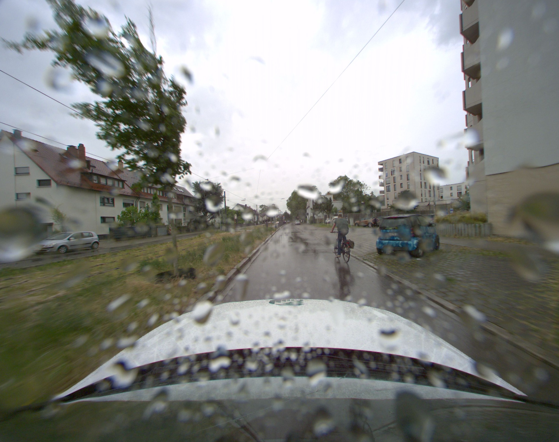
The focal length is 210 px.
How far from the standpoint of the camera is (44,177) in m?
22.6

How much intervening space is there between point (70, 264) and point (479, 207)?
2383 cm

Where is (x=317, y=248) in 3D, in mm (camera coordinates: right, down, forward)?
(1758, 1490, 10877)

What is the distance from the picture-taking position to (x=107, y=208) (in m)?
28.7

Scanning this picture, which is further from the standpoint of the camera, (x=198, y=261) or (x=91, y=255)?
(x=91, y=255)

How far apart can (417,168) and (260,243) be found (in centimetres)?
7510

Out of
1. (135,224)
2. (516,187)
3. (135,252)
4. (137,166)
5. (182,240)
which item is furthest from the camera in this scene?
(135,224)

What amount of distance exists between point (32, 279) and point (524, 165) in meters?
20.5

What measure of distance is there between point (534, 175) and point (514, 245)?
412cm

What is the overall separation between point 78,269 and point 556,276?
14924 millimetres

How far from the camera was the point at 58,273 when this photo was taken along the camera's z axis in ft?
25.7

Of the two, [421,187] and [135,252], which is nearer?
[135,252]

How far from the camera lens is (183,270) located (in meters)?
5.54

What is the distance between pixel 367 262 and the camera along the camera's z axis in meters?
7.06

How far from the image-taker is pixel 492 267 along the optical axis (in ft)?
17.6

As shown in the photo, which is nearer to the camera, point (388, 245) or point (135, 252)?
point (388, 245)

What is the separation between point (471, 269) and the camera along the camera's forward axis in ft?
17.5

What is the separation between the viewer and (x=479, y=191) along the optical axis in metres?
14.1

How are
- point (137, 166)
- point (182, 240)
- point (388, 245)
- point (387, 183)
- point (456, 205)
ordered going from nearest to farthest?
point (137, 166) → point (388, 245) → point (182, 240) → point (456, 205) → point (387, 183)

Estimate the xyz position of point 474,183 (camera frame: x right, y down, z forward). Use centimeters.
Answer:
(1299, -241, 1425)

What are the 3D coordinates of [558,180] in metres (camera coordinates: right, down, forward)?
(11.76, -1.65, 8.93)

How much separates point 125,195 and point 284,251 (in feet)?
104

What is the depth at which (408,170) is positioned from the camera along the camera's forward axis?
70.9 meters
